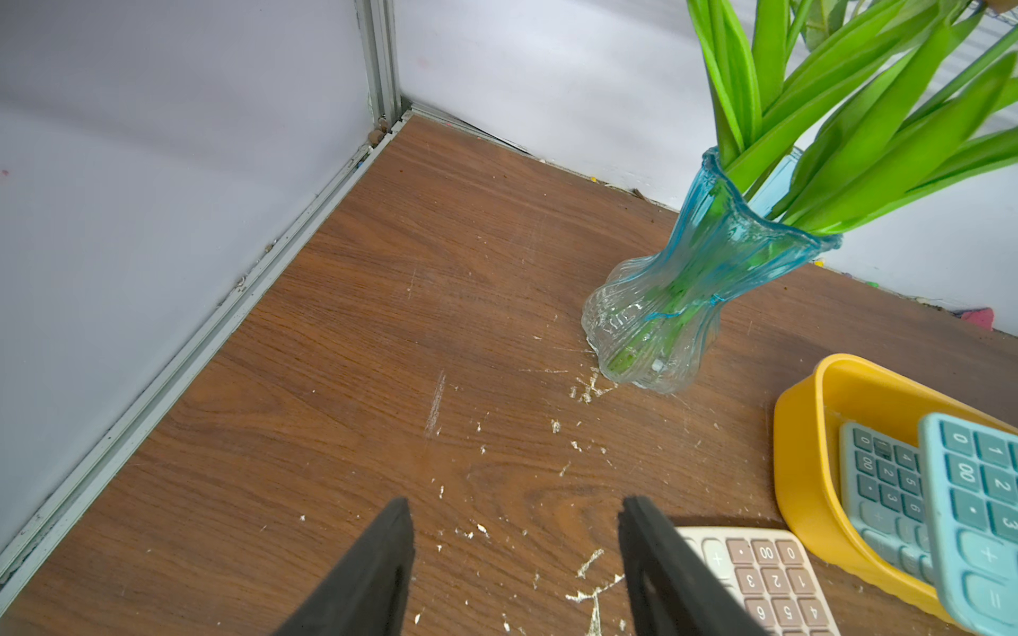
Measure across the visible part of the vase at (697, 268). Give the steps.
True size ~ 18.4 cm
Edges: (598, 360), (789, 183)
Size in pixels = sqrt((789 - 598)**2 + (360 - 183)**2) = 260 px
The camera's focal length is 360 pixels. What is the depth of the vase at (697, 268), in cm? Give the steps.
Depth = focal length * true size / size in pixels = 360 * 18.4 / 260 = 25.5 cm
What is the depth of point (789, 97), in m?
0.168
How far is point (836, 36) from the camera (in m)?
0.166
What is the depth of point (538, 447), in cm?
29.7
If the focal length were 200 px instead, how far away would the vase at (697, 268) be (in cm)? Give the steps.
Depth = focal length * true size / size in pixels = 200 * 18.4 / 260 = 14.2 cm
